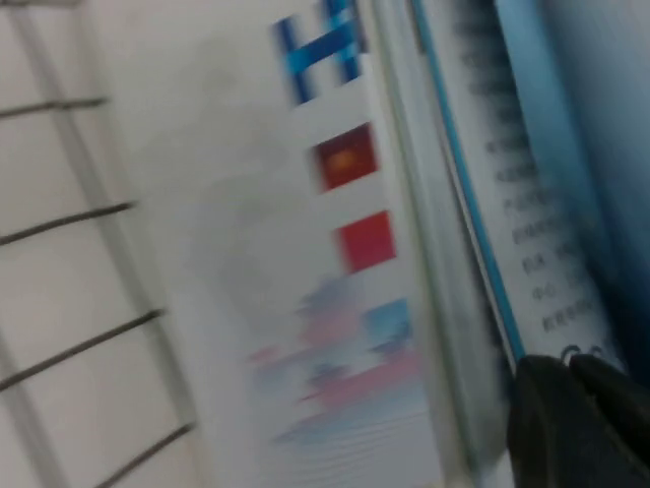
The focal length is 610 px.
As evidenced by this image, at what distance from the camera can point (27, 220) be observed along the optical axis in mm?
246

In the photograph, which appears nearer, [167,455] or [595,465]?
[595,465]

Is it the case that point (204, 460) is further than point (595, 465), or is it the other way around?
point (204, 460)

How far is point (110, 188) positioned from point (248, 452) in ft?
0.417

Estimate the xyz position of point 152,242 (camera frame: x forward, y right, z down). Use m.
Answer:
(0.269, -0.074, -0.004)

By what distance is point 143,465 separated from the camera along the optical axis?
0.779 feet

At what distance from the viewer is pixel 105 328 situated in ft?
0.809

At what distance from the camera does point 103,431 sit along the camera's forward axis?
23.4 centimetres

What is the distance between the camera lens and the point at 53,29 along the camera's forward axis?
0.286 m

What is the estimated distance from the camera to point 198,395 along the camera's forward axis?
262mm

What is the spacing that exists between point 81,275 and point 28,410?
0.057m

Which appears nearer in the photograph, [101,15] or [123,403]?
[123,403]

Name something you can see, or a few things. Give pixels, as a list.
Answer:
- cover (335, 255)

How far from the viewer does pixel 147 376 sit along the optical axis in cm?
24.8

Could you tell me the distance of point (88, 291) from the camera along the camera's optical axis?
250 millimetres

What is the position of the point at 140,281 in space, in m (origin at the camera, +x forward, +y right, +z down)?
(0.263, -0.077, 0.012)

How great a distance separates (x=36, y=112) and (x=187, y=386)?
0.134 metres

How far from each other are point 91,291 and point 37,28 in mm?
127
